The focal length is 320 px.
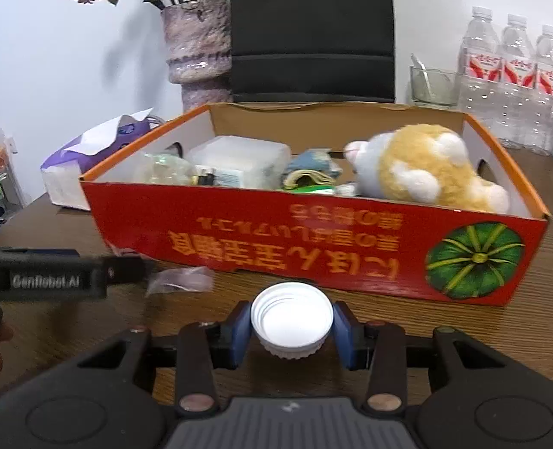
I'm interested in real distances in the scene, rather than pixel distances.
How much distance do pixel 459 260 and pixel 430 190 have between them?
0.04 meters

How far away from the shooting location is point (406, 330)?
169 mm

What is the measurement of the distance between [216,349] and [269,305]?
0.148ft

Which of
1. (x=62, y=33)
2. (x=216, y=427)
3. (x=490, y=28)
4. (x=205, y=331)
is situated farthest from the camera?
(x=62, y=33)

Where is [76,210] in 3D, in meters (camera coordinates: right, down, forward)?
(-0.253, -0.019, 0.347)

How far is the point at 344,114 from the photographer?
0.35 m

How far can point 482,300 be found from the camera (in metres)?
0.17

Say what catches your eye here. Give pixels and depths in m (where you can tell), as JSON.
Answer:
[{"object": "clear wrapper", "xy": [181, 280]}, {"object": "glass jar", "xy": [433, 87]}, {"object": "red cardboard box", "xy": [291, 233], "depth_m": 0.184}, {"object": "white bottle cap", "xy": [291, 315], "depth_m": 0.129}, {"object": "plush toy", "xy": [429, 169], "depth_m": 0.169}]

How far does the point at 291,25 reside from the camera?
41.0cm

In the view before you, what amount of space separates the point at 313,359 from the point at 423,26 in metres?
0.53

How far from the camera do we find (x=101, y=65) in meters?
0.71

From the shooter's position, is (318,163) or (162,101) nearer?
(318,163)

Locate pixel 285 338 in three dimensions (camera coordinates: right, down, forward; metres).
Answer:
(0.003, 0.045, 0.120)

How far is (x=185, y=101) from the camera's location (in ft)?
1.81

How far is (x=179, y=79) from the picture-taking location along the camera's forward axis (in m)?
0.51

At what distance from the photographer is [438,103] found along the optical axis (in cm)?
42.6

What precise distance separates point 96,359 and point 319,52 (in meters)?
0.46
